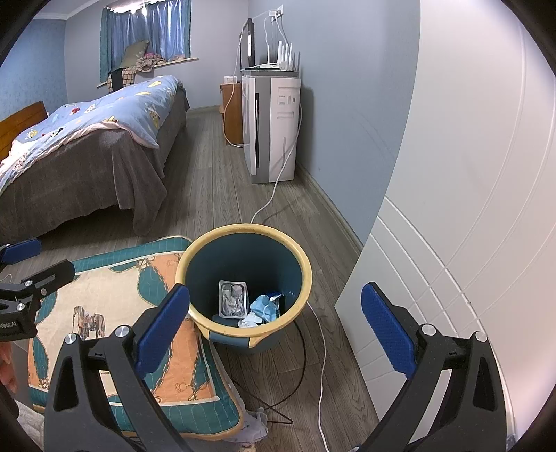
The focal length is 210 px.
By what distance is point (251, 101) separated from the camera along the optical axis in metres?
0.853

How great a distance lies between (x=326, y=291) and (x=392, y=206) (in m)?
0.420

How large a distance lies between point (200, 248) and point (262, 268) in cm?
17.2

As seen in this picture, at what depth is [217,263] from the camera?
0.500m

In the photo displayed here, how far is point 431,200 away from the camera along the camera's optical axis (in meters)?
0.239

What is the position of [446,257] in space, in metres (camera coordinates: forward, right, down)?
(0.221, 0.233, 0.040)

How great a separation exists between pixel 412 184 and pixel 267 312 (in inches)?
16.07

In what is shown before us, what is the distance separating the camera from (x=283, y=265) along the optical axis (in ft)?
1.623

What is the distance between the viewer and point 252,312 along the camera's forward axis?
1.652ft

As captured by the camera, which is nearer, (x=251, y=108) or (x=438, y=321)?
(x=438, y=321)

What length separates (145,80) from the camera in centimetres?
212.2

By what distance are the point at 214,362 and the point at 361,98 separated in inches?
31.57

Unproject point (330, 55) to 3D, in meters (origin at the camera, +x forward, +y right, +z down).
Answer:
(0.620, 0.219, -0.684)

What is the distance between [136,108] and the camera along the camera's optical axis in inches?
27.89

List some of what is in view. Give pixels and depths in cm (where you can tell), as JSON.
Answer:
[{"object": "cushion", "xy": [104, 306], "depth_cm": 33.5}, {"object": "silver blister pack", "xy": [233, 299], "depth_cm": 49.5}, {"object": "white appliance", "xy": [275, 129], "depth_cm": 95.8}, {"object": "white door", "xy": [452, 243], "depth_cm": 20.9}, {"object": "bed", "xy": [87, 146]}]

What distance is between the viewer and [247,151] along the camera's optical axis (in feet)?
3.894

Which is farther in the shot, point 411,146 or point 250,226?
point 250,226

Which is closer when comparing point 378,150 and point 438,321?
point 438,321
